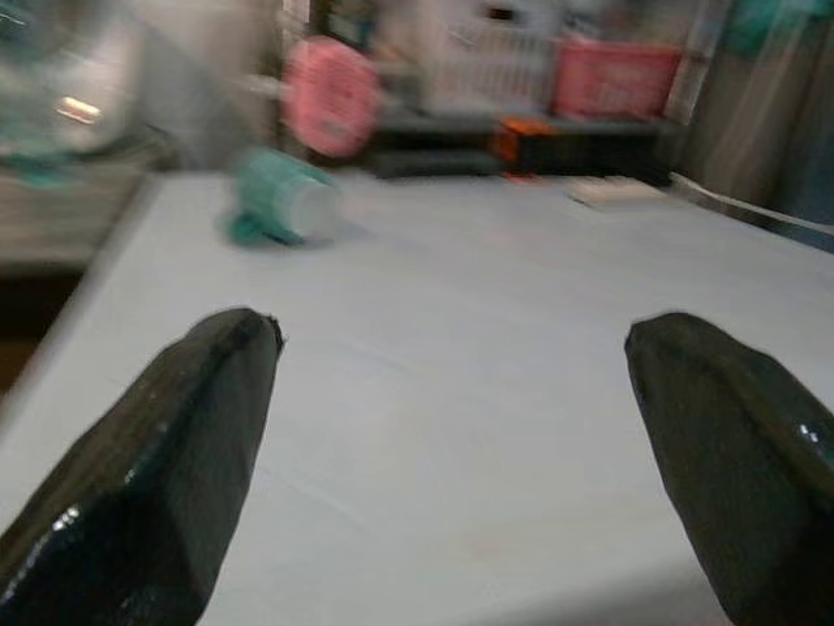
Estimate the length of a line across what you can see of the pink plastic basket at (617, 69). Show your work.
Real size ≈ 12.5 cm
Edges: (614, 116), (620, 43)
Apparent size = √((620 - 614)² + (116 - 43)²) = 73 px
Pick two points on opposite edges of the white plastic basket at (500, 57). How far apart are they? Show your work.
Real size ≈ 22.5 cm
Edges: (418, 57), (553, 57)
Apparent size = 553 - 418 = 135 px
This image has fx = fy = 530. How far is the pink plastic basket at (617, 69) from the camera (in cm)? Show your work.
Distance from the camera = focal length · real size / apparent size = 530 · 12.5 / 73 = 90.8 cm
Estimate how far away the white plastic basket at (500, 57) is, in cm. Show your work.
Distance from the camera = focal length · real size / apparent size = 530 · 22.5 / 135 = 88.3 cm
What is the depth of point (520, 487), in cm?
24.2
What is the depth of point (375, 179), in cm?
80.8
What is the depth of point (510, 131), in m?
0.822
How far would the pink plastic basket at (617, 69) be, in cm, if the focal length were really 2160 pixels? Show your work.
Distance from the camera = focal length · real size / apparent size = 2160 · 12.5 / 73 = 369.9 cm
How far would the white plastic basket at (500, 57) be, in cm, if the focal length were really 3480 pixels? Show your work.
Distance from the camera = focal length · real size / apparent size = 3480 · 22.5 / 135 = 580.0 cm
